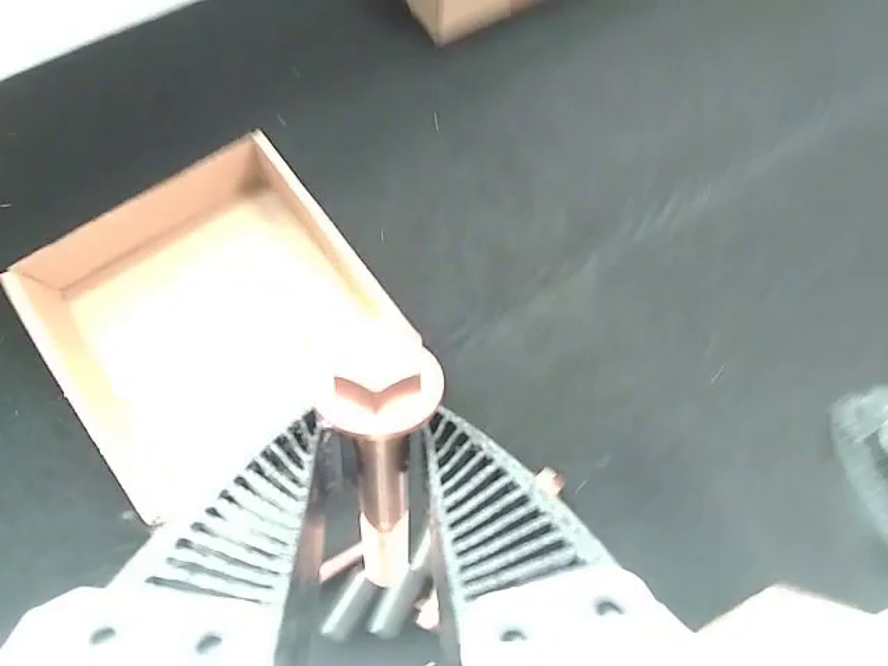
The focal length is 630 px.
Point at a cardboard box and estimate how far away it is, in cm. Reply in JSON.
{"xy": [181, 315], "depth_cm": 37.8}
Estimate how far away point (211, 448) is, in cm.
35.0
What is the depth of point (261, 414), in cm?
36.0
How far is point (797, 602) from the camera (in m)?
0.354
